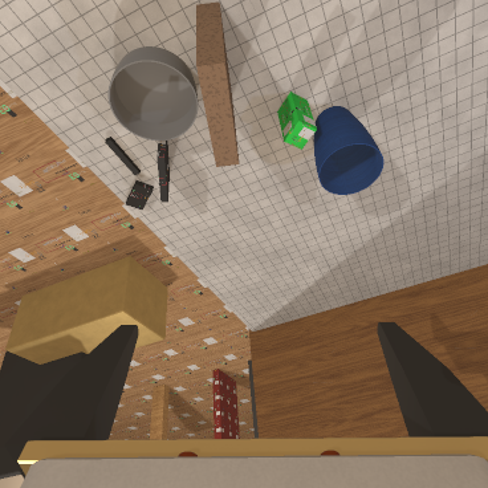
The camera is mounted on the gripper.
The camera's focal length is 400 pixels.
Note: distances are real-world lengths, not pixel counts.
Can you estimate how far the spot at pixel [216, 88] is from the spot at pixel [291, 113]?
approximately 0.188 m

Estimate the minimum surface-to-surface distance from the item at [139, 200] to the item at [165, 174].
approximately 0.033 m

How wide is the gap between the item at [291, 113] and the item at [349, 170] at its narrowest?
approximately 0.017 m

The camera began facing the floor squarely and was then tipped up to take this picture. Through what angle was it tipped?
approximately 50°

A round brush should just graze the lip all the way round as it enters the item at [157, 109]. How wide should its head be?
approximately 0.116 m

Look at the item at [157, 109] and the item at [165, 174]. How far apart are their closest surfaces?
approximately 0.009 m

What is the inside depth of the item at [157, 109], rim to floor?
approximately 0.038 m

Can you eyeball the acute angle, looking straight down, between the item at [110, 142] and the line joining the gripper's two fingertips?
approximately 67°

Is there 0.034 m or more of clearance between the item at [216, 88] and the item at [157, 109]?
no

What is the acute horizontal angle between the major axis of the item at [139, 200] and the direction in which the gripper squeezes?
approximately 58°

